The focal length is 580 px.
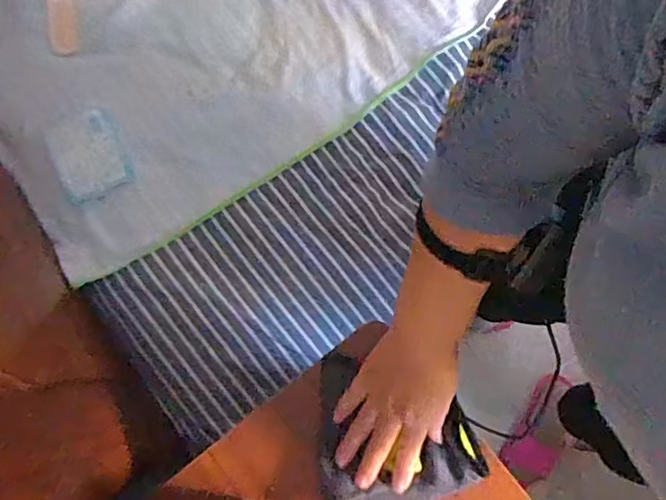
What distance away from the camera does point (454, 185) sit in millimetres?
390

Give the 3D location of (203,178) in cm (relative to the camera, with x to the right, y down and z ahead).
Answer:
(-19.2, -10.6, 85.5)

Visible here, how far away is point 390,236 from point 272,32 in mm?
379

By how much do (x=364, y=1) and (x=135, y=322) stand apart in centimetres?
61.5

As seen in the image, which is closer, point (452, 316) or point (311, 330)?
point (452, 316)

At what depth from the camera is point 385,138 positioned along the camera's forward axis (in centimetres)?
88.2

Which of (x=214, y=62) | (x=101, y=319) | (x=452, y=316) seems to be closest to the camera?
(x=452, y=316)

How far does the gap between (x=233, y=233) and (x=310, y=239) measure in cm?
11.5

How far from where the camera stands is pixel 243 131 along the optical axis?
87.5 cm

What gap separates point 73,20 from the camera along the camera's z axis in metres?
0.93

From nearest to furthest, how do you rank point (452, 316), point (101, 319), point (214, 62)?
1. point (452, 316)
2. point (101, 319)
3. point (214, 62)

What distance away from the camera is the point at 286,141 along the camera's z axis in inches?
34.35

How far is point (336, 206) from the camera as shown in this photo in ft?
2.83

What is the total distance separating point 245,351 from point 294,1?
561mm

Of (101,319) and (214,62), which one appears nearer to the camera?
(101,319)

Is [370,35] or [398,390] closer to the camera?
[398,390]

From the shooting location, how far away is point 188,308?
83.9 cm

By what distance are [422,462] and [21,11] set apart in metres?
0.91

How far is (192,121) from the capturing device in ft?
2.87

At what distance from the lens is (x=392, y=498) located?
57.6 centimetres

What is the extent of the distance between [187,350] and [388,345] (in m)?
0.37

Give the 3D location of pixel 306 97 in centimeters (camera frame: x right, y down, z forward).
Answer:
(-4.1, -23.7, 89.5)

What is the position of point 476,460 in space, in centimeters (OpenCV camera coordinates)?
(14.6, 21.4, 58.4)
